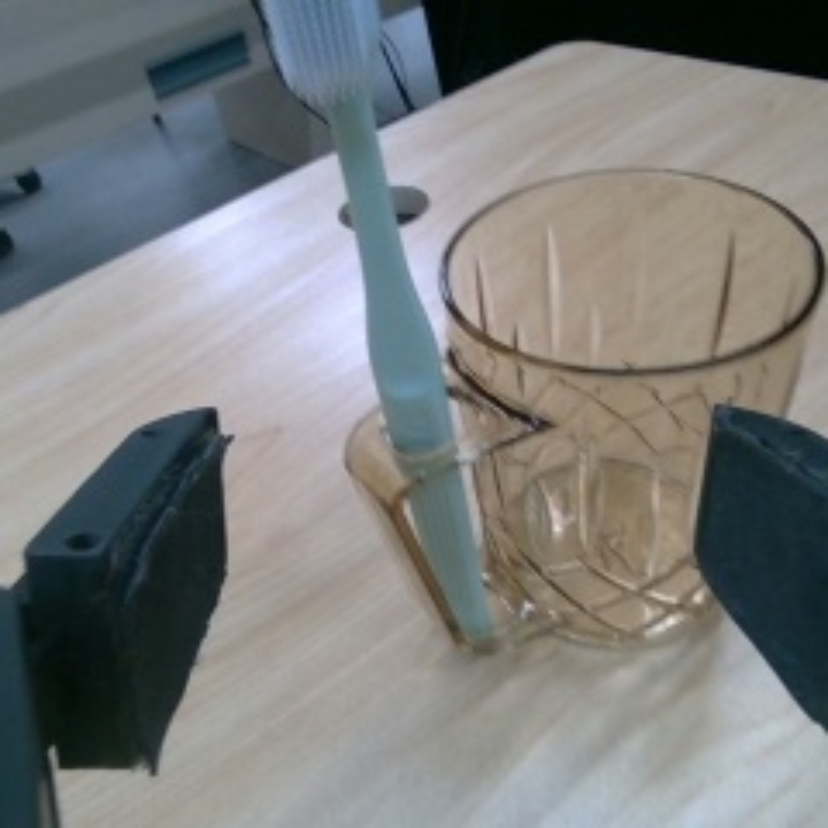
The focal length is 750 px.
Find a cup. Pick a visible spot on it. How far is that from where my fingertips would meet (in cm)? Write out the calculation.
Where the fingertips would meet: at (447, 463), depth ≈ 11.4 cm
Cup: at (633, 277), depth ≈ 20.0 cm
Ahead = object depth − fingertip depth = 20.0 − 11.4 = 8.6 cm
Right of the fingertips ≈ 5.7 cm
Down from the fingertips ≈ -4.4 cm
Straight-line distance = √(ahead² + right² + down²) = √(8.6² + 5.7² + (-4.4)²) = 11.2 cm
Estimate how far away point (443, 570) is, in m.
0.173
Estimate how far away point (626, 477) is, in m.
0.158
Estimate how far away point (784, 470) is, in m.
0.083
